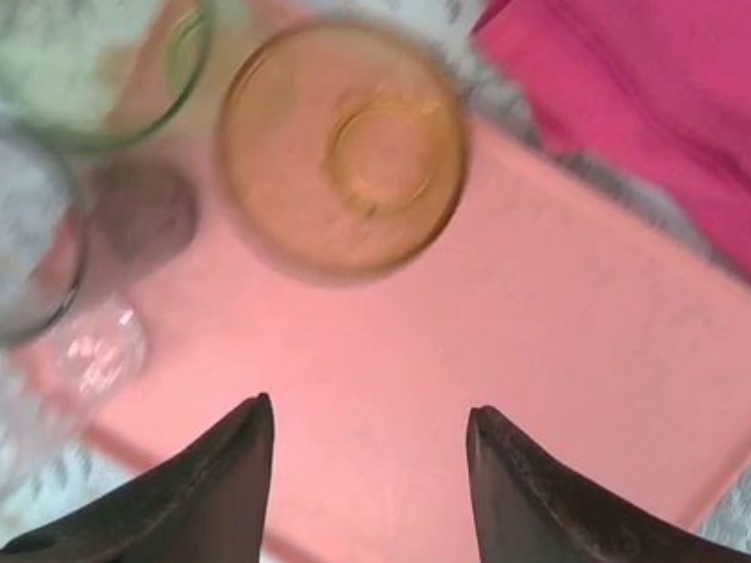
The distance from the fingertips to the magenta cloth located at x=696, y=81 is 10 inches.
